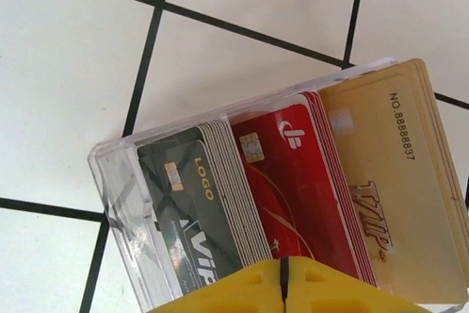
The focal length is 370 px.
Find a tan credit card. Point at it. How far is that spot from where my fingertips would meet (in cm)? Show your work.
Where the fingertips would meet: pixel (284, 280), depth: about 9.3 cm
Tan credit card: pixel (420, 277), depth: about 14.2 cm
Forward = object depth - fingertip depth = 14.2 - 9.3 = 4.9 cm
Right of the fingertips: about 5.3 cm
Down from the fingertips: about 1.8 cm
Total distance = sqrt(forward^2 + right^2 + down^2) = sqrt(4.9^2 + 5.3^2 + 1.8^2) = 7.4 cm
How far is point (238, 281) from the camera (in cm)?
7.8
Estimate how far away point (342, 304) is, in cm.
7.0
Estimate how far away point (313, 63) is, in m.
0.197
